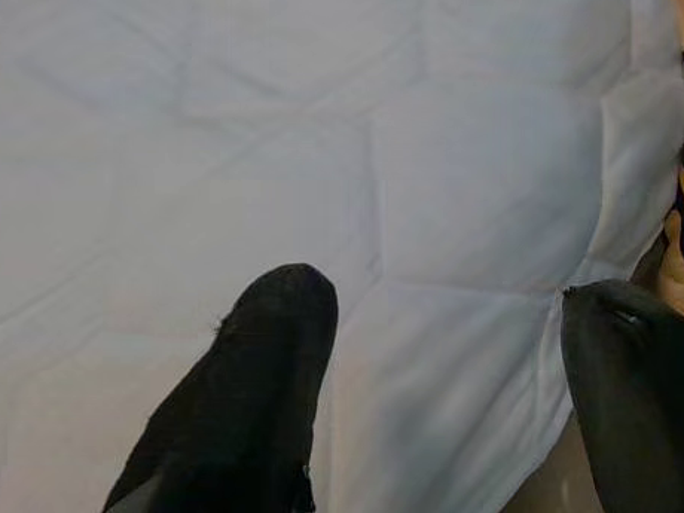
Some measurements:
Prompt: How far from the camera would you say the spot at pixel (234, 393) is (inches)? Reply in plain English.
Response: Approximately 2.8 inches.

Prompt: What is the distance between the spot at pixel (168, 107) and the spot at pixel (244, 313), measured point to point (inches)? Reply in plain English.
Response: It's about 8.9 inches.

Prompt: The spot at pixel (541, 376) vs the spot at pixel (244, 313), which is nearer the lens? Reply in plain English.
Response: The closer one is the spot at pixel (244, 313).

